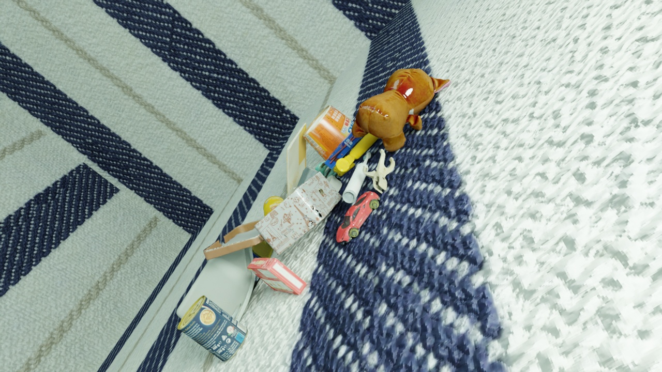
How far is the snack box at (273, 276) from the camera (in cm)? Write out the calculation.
Edges: (254, 258), (299, 294)
Real size across the line of sight: about 10.7 cm
Size in pixels = sqrt((299 - 254)^2 + (294 - 258)^2) = 58 px
Focal length: about 470 px
Distance = focal length * real size / size in pixels = 470 * 10.7 / 58 = 86.7 cm
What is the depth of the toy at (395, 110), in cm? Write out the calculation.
Edges: (430, 76), (384, 149)
Real size across the line of sight: about 17.3 cm
Size in pixels = sqrt((430 - 384)^2 + (149 - 76)^2) = 86 px
Distance = focal length * real size / size in pixels = 470 * 17.3 / 86 = 94.5 cm
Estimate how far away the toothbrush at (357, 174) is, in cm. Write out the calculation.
Edges: (368, 151), (347, 203)
Real size across the line of sight: about 11.4 cm
Size in pixels = sqrt((368 - 347)^2 + (203 - 151)^2) = 56 px
Distance = focal length * real size / size in pixels = 470 * 11.4 / 56 = 95.7 cm
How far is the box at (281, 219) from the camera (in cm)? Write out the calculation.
Edges: (207, 260), (326, 179)
Real size across the line of sight: about 29.8 cm
Size in pixels = sqrt((326 - 207)^2 + (260 - 179)^2) = 144 px
Distance = focal length * real size / size in pixels = 470 * 29.8 / 144 = 97.3 cm
